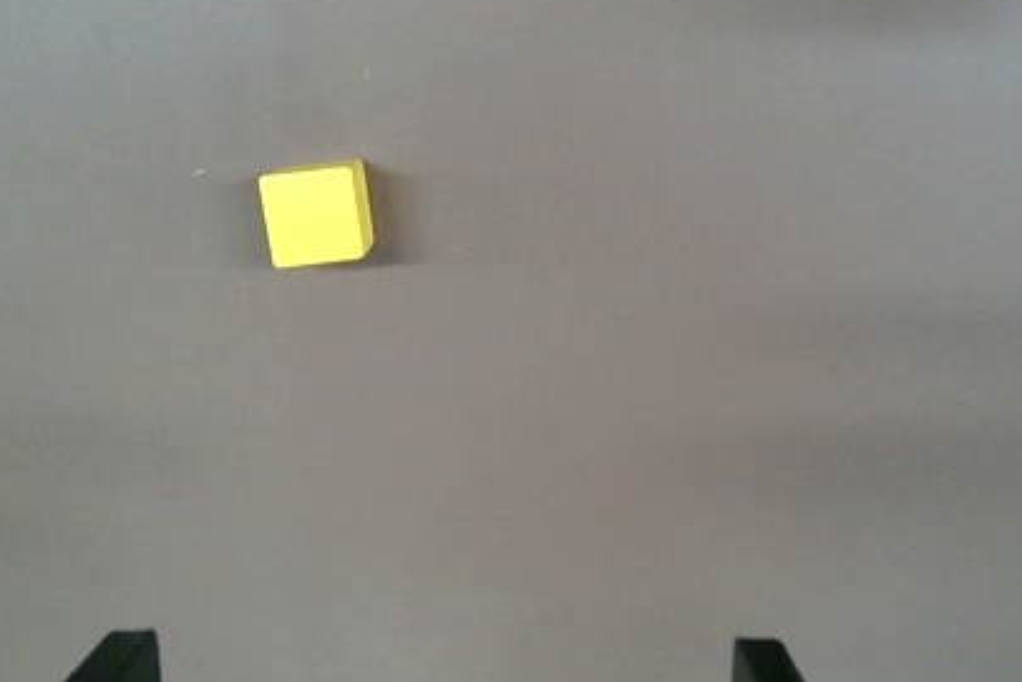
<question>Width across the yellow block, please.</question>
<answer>0.055 meters</answer>
